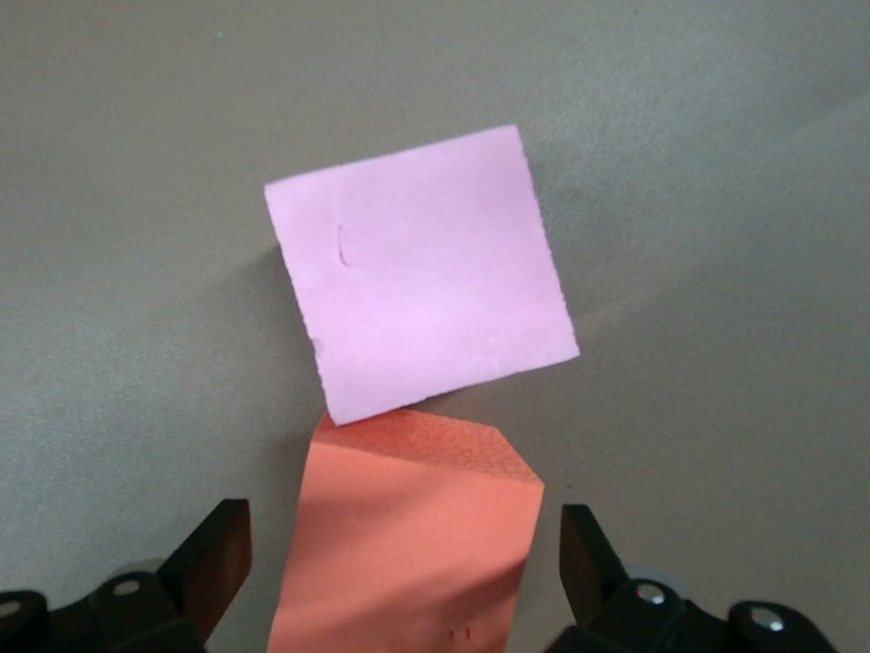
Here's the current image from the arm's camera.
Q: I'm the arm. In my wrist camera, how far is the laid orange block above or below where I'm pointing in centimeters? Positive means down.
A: -2.4
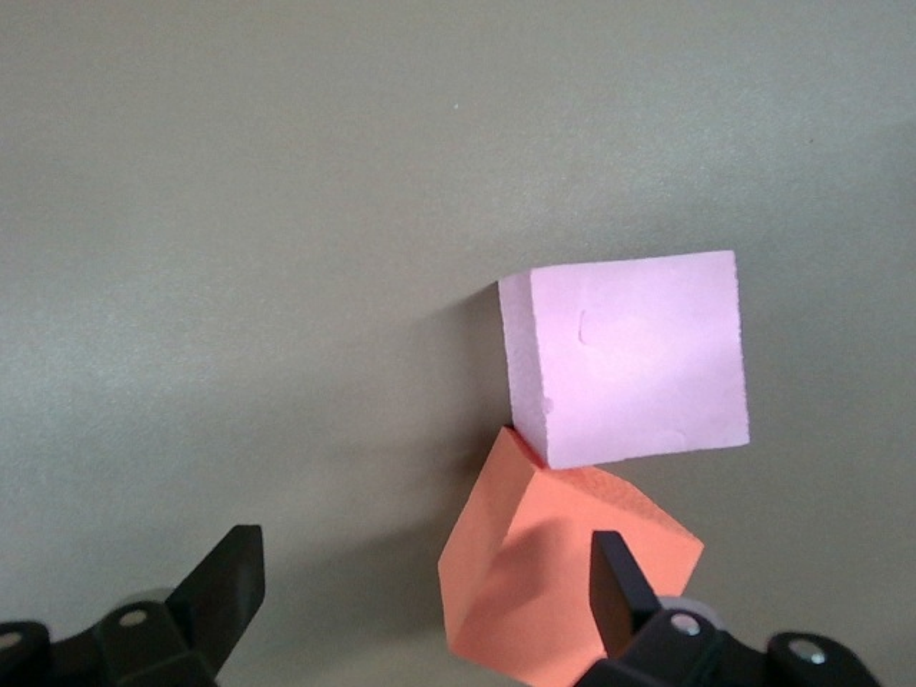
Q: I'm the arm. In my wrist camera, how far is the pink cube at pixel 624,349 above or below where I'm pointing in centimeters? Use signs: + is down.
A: -6.2
